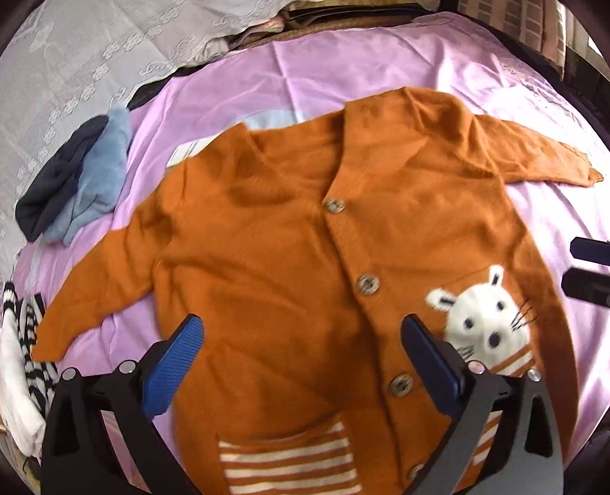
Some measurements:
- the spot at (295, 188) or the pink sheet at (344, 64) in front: The spot at (295, 188)
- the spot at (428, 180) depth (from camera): 6.6 inches
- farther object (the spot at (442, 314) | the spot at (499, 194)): The spot at (499, 194)
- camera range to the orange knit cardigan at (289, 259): 6.3 inches
